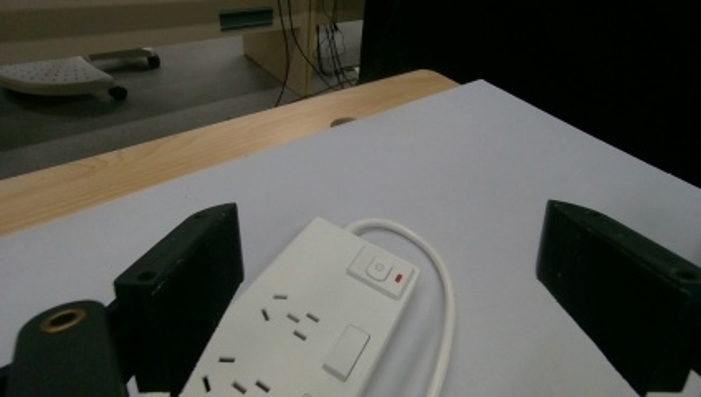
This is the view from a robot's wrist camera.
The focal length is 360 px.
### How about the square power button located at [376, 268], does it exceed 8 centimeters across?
no

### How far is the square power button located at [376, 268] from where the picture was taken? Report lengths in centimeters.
approximately 23.2 centimeters

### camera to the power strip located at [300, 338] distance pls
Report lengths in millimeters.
approximately 194 millimeters

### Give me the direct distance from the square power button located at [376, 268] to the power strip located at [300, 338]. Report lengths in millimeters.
approximately 66 millimeters

